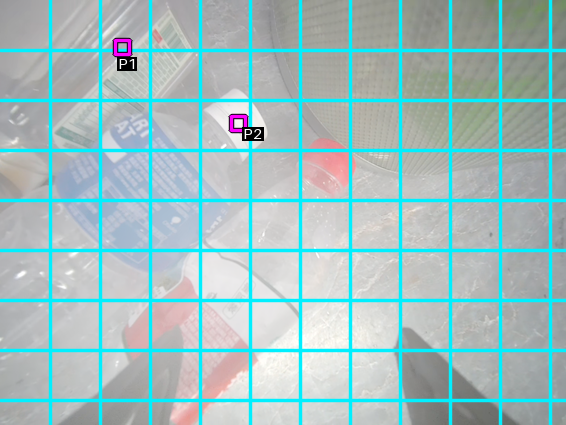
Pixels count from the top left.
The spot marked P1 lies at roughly 0.101 m from the camera.
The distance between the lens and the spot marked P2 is 0.120 m.
